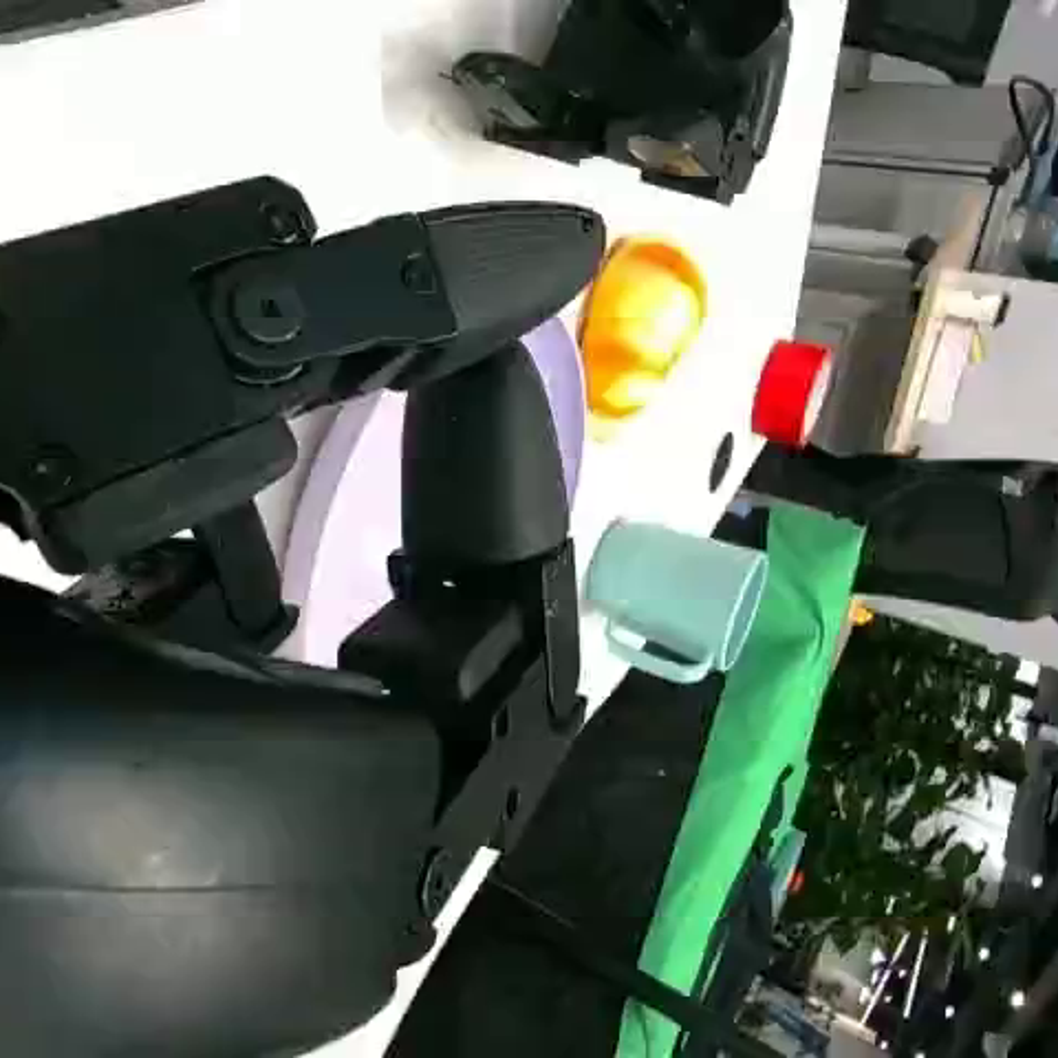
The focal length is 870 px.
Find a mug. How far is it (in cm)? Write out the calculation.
Position in the image: (671, 594)
Opposite edges: (651, 674), (686, 535)
Span in the image = sqrt((686 - 651)^2 + (674 - 535)^2) = 143 px
Physical span: about 9.2 cm
Distance from the camera = focal length * physical span / span in the image = 870 * 9.2 / 143 = 56.0 cm
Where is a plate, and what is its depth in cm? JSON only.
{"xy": [344, 516], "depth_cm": 30.1}
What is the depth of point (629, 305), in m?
0.421
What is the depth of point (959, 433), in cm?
176.0
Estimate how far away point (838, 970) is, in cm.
438.5
